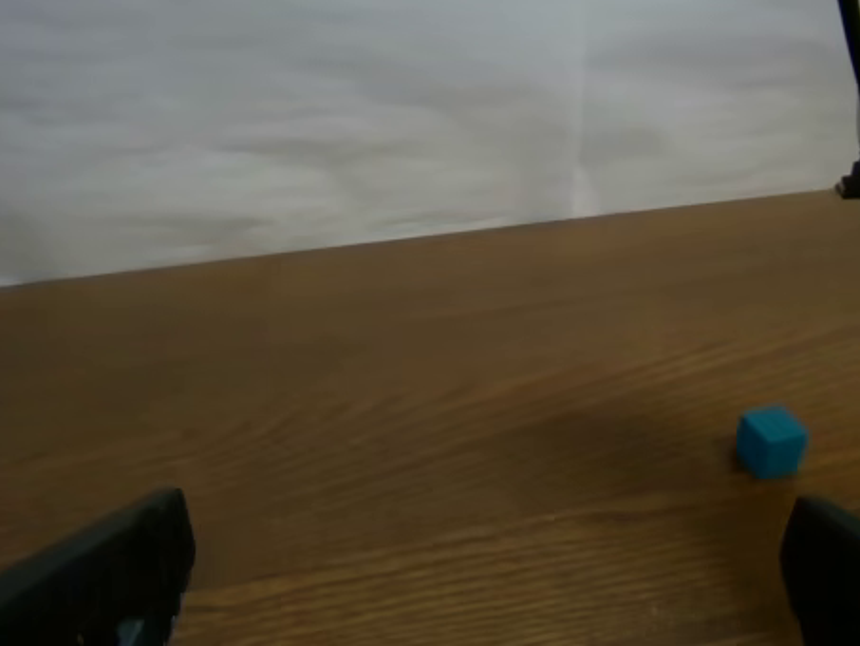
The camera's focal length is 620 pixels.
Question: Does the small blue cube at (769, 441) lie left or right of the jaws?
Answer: Right

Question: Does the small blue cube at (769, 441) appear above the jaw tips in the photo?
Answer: Yes

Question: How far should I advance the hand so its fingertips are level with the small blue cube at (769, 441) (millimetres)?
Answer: ~201mm

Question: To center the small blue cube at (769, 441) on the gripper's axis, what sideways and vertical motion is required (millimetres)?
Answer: 143mm to the right, 139mm down

